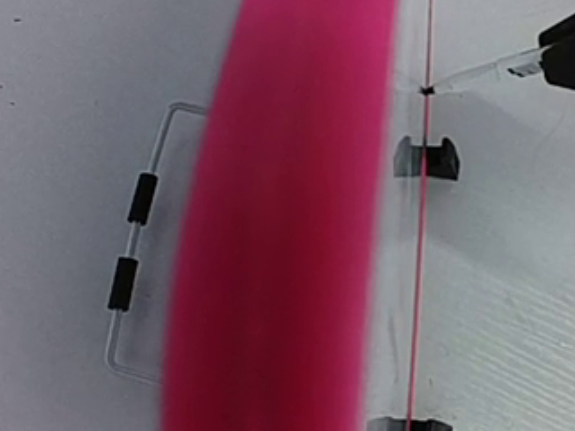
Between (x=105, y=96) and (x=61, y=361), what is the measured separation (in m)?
0.162

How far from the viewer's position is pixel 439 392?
29.7cm

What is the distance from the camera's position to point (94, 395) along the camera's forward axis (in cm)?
28.7

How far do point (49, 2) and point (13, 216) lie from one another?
16.4 centimetres

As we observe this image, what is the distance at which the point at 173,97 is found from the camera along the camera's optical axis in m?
0.365

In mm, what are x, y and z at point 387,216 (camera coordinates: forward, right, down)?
(338, 56, 1)

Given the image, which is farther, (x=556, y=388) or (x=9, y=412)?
(x=556, y=388)

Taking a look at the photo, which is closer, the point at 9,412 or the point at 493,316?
the point at 9,412

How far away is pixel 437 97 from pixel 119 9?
22.3 centimetres

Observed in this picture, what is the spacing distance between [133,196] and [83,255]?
0.043 meters

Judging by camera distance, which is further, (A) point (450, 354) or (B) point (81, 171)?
(B) point (81, 171)

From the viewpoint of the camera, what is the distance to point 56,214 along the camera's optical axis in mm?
327

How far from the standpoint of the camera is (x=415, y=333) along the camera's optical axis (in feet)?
1.020

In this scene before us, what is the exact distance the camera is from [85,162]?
34.2cm

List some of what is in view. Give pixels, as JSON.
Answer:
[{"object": "wire stand", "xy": [133, 241]}]

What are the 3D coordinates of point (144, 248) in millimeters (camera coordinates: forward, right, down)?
(322, -77, 18)

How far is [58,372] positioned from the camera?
0.952 feet

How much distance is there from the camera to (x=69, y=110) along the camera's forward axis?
0.357m
